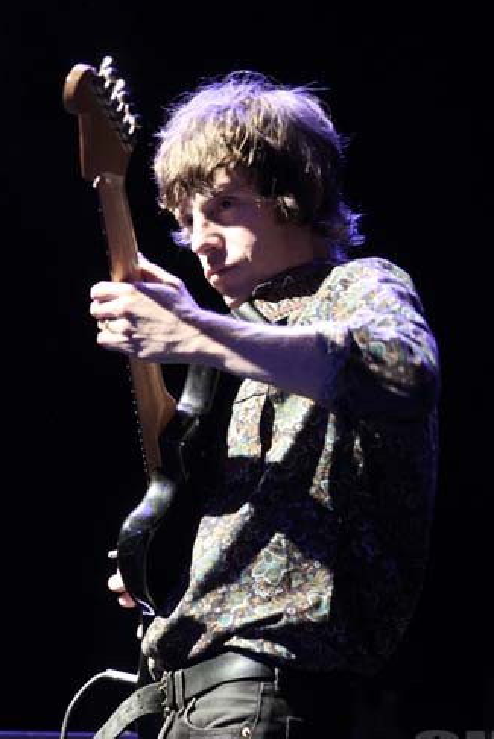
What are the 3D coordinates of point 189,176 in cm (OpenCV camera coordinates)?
(-9, -32, 383)

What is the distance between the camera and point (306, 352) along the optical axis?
2844 mm

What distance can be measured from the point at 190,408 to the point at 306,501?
366 mm

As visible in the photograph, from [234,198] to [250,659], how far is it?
3.24 feet

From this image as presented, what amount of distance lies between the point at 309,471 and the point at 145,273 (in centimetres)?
37

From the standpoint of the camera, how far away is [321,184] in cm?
388

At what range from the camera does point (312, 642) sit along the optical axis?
3.01 metres

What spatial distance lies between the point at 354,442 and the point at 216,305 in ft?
20.1

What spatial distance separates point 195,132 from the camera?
3.86m

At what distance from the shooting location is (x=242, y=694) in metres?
3.01

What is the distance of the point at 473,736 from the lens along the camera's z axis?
7.95m

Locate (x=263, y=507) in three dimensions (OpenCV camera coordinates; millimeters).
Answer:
(23, 187, 3159)

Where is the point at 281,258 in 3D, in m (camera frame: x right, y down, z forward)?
(0.06, -0.18, 3.73)

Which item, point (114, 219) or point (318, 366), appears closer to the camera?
point (318, 366)

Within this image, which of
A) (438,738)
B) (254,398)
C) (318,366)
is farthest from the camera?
(438,738)

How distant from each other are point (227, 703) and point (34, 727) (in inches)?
242

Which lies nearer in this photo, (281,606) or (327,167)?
(281,606)

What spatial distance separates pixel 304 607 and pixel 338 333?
1.22 feet

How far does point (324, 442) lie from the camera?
3201 millimetres

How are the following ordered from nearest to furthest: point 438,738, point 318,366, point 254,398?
point 318,366
point 254,398
point 438,738

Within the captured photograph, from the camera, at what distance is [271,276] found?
3655 millimetres

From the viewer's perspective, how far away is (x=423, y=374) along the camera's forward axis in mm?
2879
